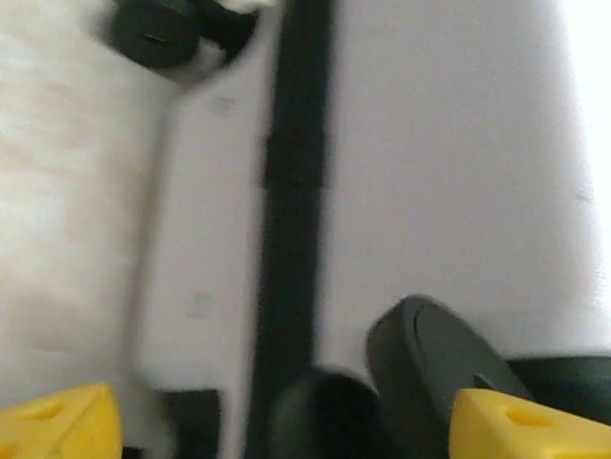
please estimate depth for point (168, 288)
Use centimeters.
26.7
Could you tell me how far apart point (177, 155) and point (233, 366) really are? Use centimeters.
12.7
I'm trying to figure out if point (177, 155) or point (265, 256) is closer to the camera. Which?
point (265, 256)
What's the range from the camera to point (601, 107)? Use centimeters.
17.9
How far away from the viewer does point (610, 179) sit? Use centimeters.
16.8
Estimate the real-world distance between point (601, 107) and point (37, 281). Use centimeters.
24.3
